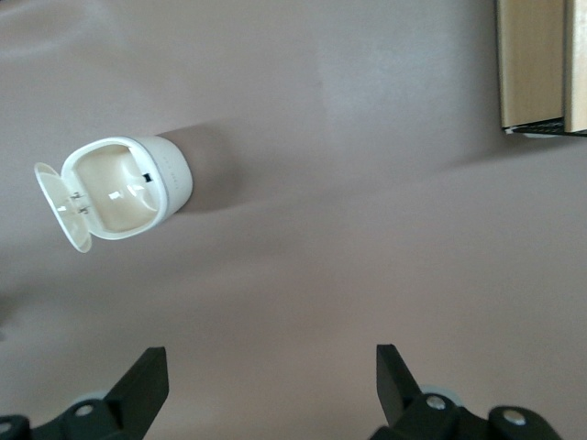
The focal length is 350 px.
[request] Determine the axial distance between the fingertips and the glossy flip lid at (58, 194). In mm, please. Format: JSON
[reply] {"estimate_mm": 270}
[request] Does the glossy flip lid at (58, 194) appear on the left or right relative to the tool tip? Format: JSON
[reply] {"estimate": "left"}
